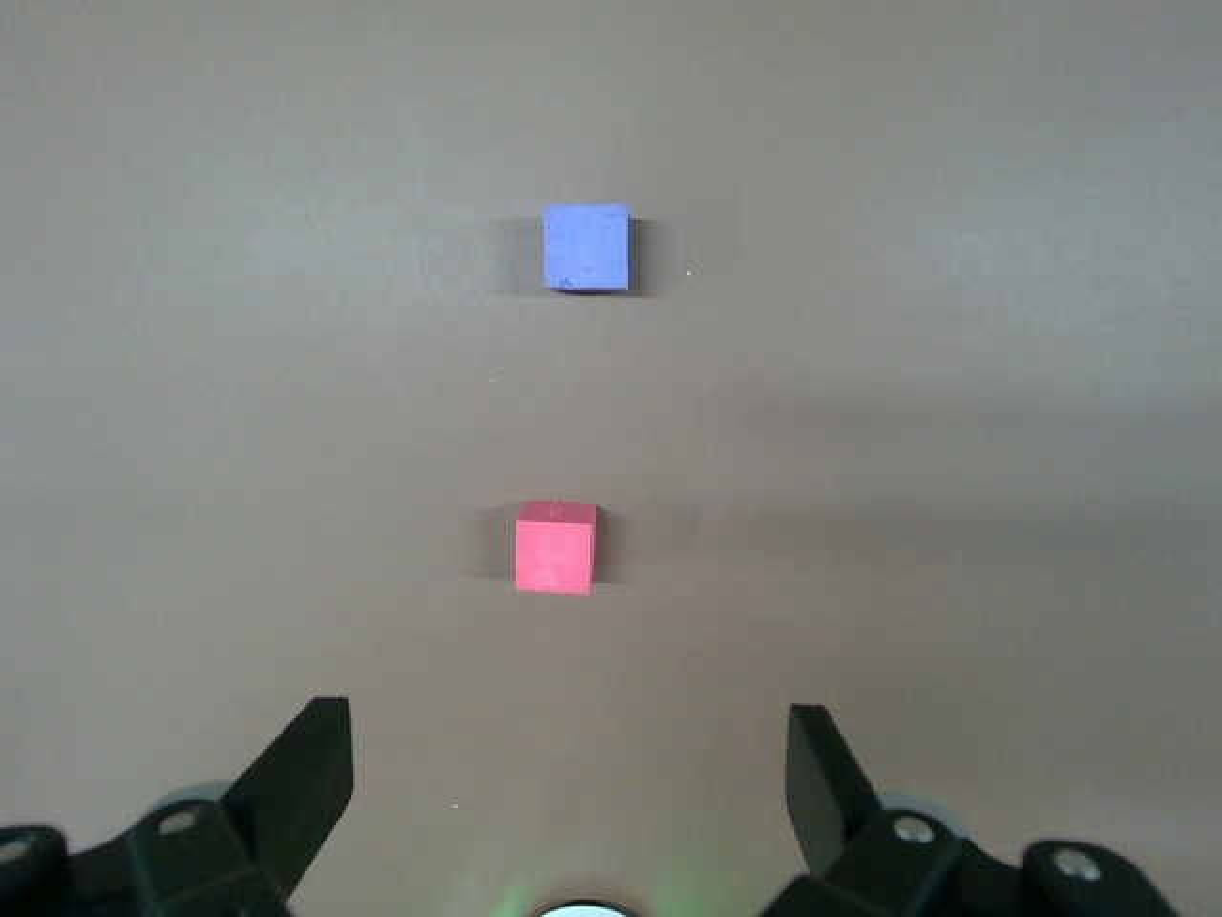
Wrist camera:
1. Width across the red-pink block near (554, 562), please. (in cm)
6.2 centimetres
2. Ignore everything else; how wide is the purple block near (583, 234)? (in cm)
6.0 centimetres
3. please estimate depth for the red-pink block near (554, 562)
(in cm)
58.5 centimetres
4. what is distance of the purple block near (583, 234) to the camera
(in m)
0.537 metres
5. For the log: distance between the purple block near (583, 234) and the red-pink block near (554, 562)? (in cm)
25.0 centimetres
